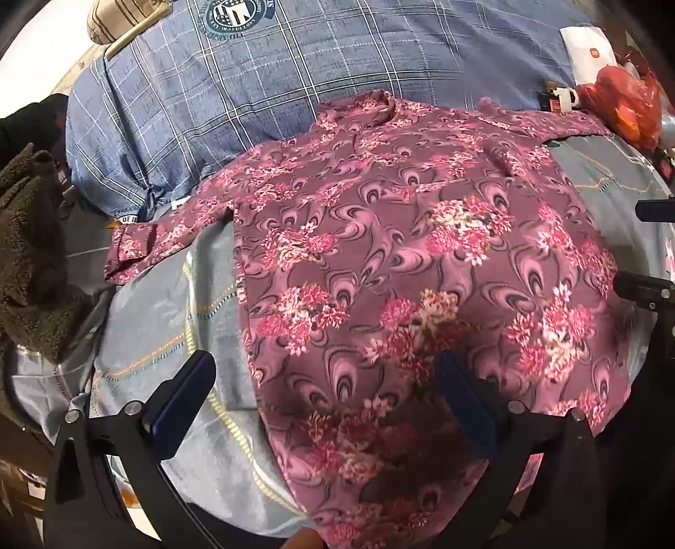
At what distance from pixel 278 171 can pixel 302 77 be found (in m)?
0.213

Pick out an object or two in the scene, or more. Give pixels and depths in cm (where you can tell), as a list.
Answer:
- blue checked quilt (295, 97): 36.9 cm
- white box (591, 47)
- grey-blue bedsheet (169, 321): 23.1 cm
- dark brown fleece cloth (30, 262)
- red plastic bag (629, 101)

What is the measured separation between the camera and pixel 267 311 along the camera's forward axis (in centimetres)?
18.5

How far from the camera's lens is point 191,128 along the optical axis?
0.381 metres

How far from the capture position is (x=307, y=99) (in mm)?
371

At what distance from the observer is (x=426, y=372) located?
125mm

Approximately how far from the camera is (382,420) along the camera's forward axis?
0.407 ft

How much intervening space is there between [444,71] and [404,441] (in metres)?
0.540

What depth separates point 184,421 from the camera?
7.3 centimetres

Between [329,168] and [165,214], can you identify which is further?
[165,214]

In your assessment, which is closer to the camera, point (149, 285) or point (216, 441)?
point (216, 441)

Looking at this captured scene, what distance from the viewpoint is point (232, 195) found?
1.020 feet

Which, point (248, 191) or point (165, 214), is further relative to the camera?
point (165, 214)

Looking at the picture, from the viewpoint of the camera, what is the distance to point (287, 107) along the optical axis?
378 millimetres

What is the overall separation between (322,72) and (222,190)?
0.270 metres

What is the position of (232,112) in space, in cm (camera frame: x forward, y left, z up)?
(37.5, 17.7, 30.1)

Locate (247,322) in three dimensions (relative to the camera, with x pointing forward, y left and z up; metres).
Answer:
(0.184, 0.061, -0.032)

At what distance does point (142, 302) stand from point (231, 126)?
0.334 metres
